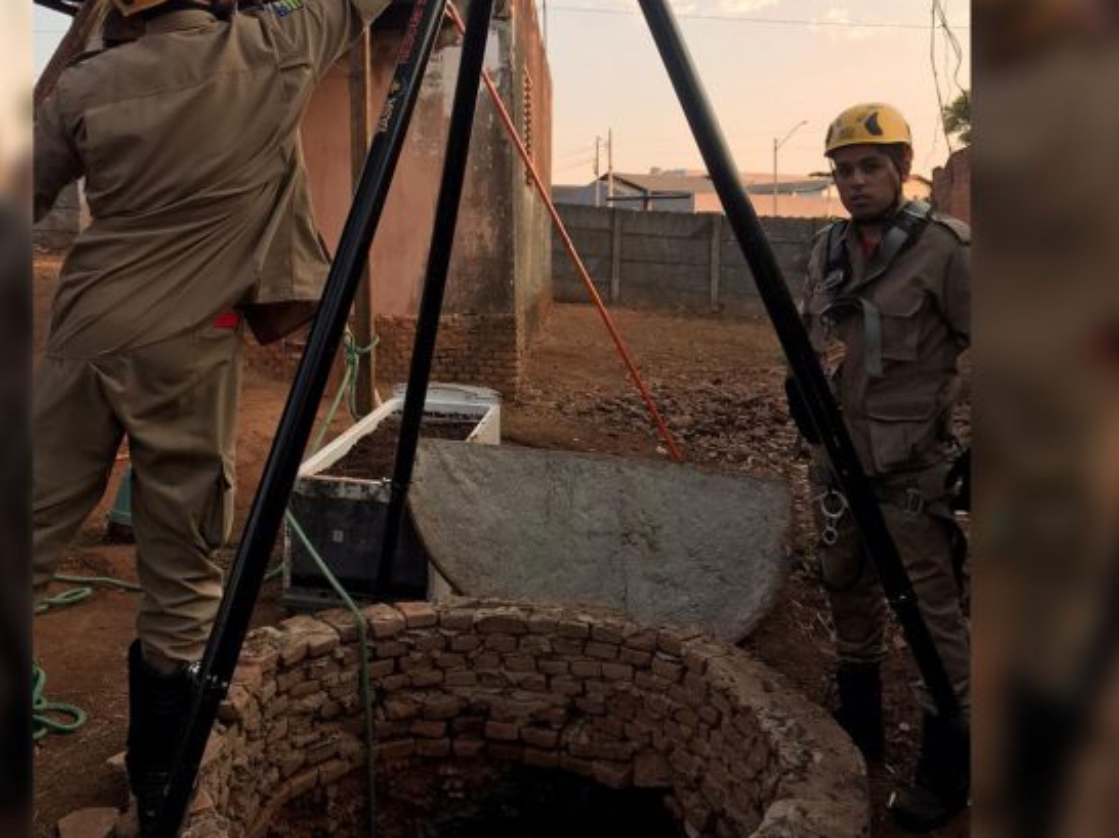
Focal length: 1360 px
[request] The safety harness at (874, 269) is how far from the camera (cm)? Round it. Say it as you would aloud.
[reply] three hundred thirty-five centimetres
[request] In the real world, how wide is the tan uniform trousers at (160, 462) (cm)? Round it. Say it as you would aloud.
[reply] forty centimetres
[request] Let me know the length of the firefighter wearing yellow helmet at (894, 429). Give it in cm. Round it. Say it as you would aloud.
[reply] one hundred seventy-seven centimetres
[request] dist the tan uniform trousers at (160, 462) to the firefighter wearing yellow helmet at (894, 429) (cm)? Round it. Say it as you would aloud.
[reply] one hundred seventy-two centimetres
